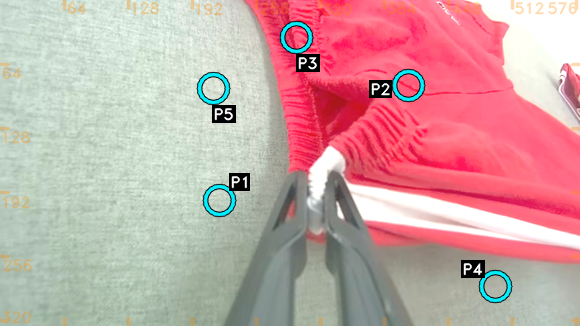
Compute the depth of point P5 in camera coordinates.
It's 15.6cm away.
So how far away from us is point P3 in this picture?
Around 16.7cm.
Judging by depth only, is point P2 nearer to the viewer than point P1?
No.
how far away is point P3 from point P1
Looks like 9.3cm.
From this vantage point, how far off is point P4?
18.8cm or so.
